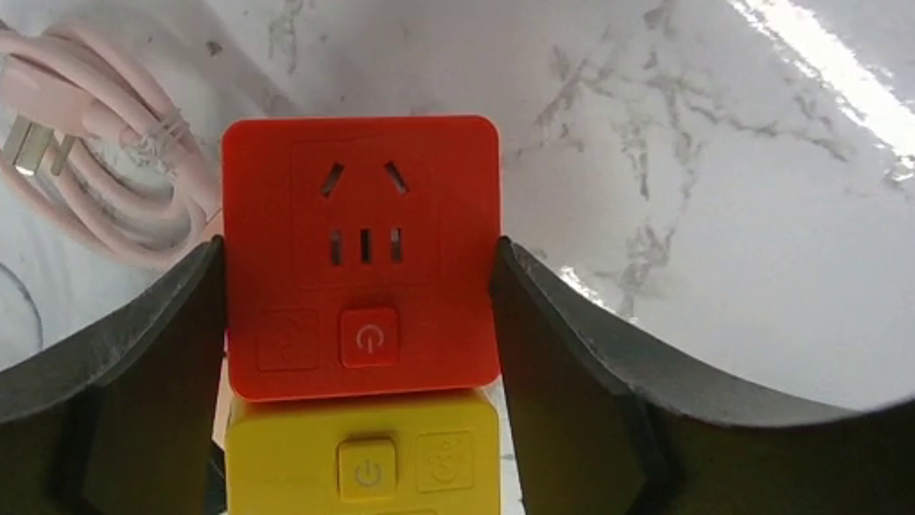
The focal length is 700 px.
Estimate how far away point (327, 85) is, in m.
0.239
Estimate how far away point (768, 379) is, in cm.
21.9
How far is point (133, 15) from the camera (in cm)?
25.6
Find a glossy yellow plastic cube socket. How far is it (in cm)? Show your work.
Position in the image: (352, 492)
Edge pixels: (228, 490), (499, 490)
Size in pixels = 499 − 228 = 271 px
Physical size ≈ 5.8 cm
Depth = focal length × physical size ÷ size in pixels = 700 × 5.8 ÷ 271 = 15.0 cm
